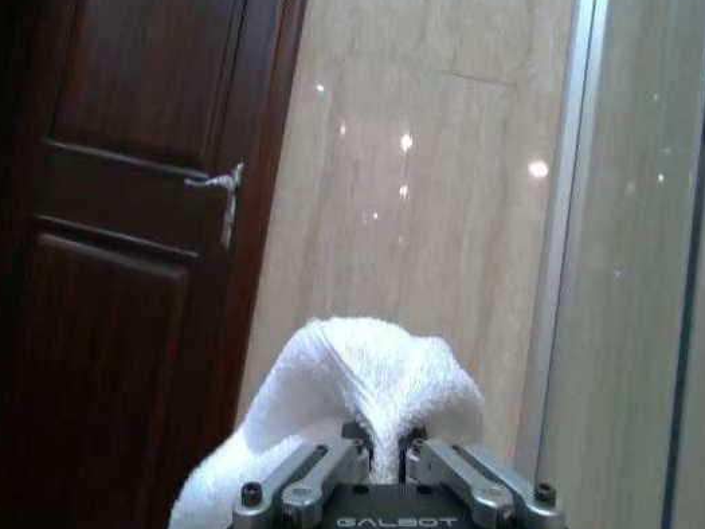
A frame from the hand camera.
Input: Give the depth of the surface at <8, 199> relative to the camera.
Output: 98.8 centimeters.
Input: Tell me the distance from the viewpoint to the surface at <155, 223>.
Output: 94.3 centimeters.
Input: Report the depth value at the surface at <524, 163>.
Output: 76.1 centimeters.
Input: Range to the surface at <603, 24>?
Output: 73.7 centimeters.
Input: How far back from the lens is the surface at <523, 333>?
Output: 71.7 centimeters.
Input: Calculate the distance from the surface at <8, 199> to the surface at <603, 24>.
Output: 123.9 centimeters.
